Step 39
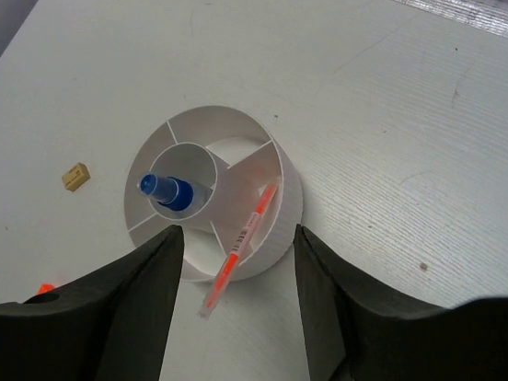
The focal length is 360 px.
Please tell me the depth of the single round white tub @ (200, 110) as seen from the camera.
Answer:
roughly 0.316 meters
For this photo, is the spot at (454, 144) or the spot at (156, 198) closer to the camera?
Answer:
the spot at (156, 198)
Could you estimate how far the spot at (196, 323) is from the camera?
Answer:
roughly 0.367 meters
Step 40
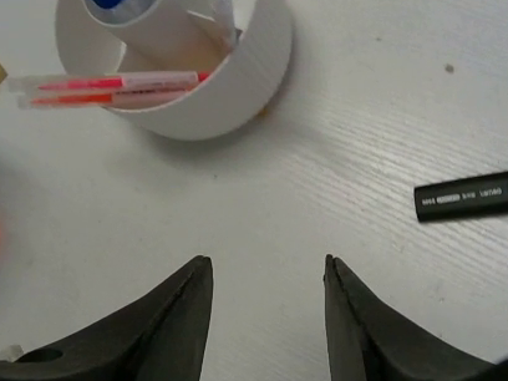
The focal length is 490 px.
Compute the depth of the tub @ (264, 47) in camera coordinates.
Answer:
roughly 0.311 meters
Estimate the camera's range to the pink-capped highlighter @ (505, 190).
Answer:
roughly 0.289 meters
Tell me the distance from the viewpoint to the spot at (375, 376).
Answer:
roughly 0.067 meters
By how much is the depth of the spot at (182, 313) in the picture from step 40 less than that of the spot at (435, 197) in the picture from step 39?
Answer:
0.209 meters
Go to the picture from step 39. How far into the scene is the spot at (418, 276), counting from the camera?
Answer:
roughly 0.306 meters
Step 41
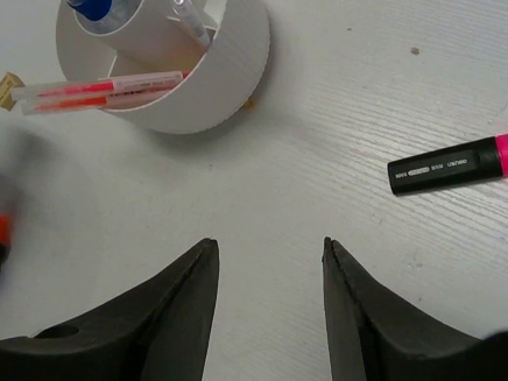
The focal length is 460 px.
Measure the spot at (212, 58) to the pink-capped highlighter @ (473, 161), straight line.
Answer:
roughly 0.183 meters
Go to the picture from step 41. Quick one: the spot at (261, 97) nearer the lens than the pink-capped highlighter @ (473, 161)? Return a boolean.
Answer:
false
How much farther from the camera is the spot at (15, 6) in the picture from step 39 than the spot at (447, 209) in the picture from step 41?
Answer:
0.318 meters
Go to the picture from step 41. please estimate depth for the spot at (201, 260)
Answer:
roughly 0.124 meters
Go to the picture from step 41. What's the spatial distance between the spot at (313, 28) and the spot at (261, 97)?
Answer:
roughly 0.070 meters
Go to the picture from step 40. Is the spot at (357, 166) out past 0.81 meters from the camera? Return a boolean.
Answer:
false
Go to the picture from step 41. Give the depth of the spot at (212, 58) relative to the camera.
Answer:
roughly 0.301 meters
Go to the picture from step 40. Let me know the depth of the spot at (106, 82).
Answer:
roughly 0.297 meters
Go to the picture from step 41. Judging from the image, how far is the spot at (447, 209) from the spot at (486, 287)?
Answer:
roughly 0.058 meters
